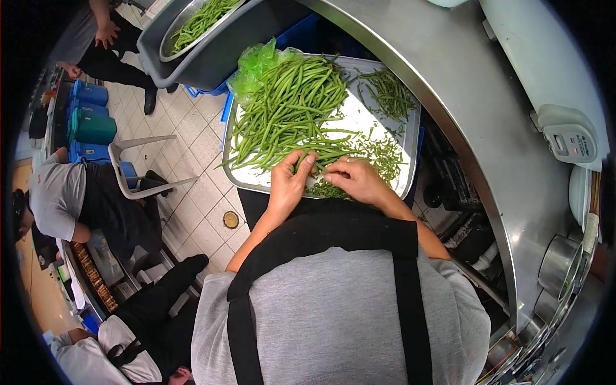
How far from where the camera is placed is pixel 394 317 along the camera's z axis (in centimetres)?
16.6

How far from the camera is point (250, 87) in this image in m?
0.402

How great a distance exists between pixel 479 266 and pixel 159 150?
205.1 centimetres

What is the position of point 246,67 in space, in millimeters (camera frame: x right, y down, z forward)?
(-168, -337, 382)

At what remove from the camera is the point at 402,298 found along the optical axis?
179 mm

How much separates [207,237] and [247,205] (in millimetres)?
778

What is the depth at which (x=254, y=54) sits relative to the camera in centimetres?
35.7

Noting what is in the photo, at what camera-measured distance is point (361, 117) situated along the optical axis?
41.7 centimetres

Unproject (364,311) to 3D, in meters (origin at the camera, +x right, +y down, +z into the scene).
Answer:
(0.051, 0.109, 0.171)

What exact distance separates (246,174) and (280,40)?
1.284ft

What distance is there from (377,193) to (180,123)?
132.2 centimetres

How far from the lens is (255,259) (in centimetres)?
24.0

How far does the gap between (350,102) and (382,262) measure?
366 mm

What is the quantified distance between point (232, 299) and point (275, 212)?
15.9 centimetres

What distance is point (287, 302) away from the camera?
19.4 centimetres

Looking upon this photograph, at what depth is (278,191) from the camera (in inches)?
12.69

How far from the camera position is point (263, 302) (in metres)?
0.200

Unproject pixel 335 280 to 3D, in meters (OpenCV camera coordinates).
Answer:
(0.023, 0.084, 0.201)
